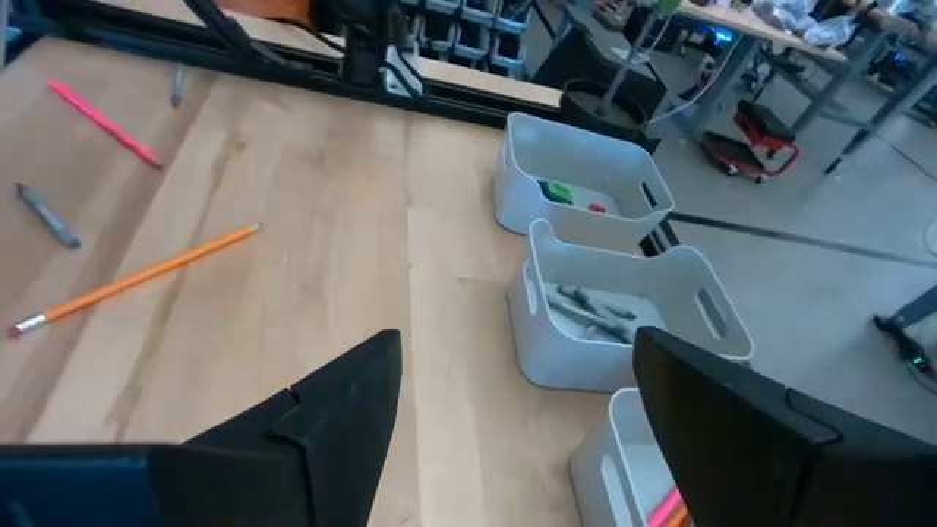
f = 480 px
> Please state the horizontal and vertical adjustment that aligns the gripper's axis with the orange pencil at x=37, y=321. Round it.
You'd move 12 inches to the left and 4 inches down.
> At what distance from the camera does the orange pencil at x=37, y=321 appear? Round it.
Maybe 13 inches.
